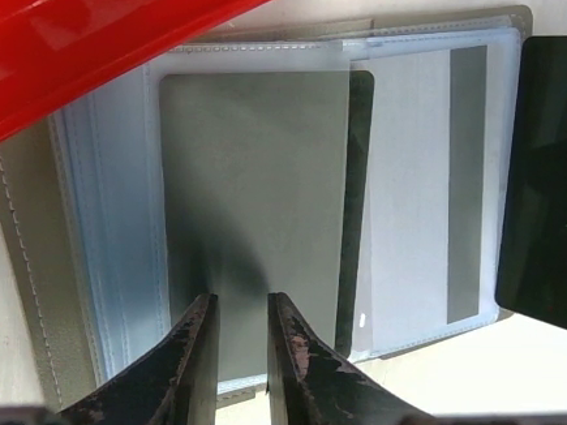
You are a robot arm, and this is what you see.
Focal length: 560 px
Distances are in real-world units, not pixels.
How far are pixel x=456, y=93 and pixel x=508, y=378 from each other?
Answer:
About 12.4 cm
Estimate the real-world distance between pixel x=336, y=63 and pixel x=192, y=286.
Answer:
About 6.7 cm
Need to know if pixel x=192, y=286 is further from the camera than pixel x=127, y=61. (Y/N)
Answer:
Y
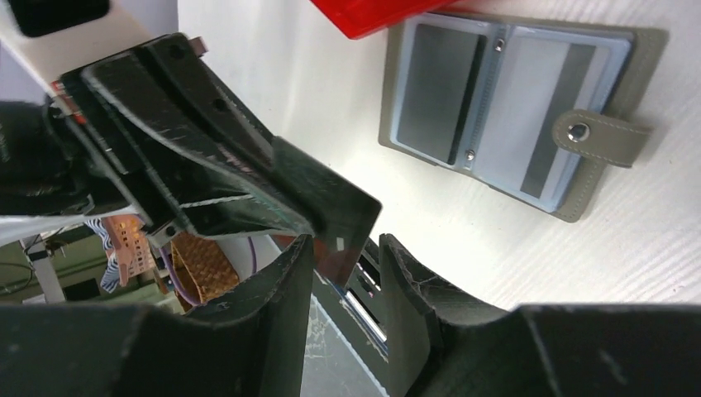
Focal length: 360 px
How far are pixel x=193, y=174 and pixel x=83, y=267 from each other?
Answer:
About 380.1 cm
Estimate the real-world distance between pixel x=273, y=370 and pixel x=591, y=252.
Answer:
About 21.1 cm
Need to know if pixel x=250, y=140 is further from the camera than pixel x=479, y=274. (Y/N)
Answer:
N
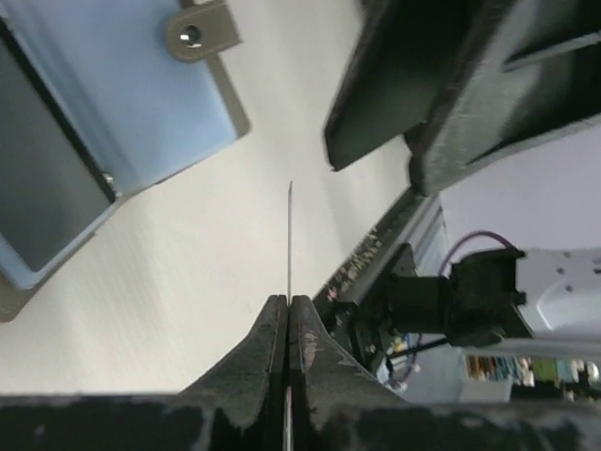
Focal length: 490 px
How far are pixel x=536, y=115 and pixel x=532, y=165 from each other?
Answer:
About 64.0 cm
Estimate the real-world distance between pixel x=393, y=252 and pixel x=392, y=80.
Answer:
About 44.3 cm
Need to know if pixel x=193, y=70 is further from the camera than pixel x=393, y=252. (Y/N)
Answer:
N
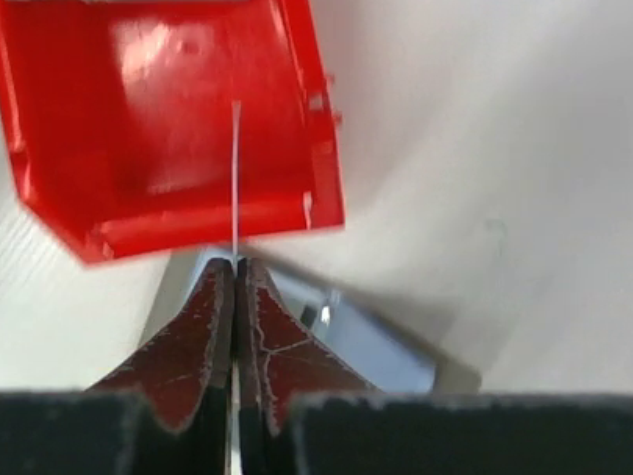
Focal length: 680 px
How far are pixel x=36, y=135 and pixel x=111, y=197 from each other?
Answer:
About 5.6 cm
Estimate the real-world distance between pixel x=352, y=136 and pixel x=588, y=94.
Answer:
About 10.6 cm
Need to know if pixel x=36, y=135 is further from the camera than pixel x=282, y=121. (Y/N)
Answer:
N
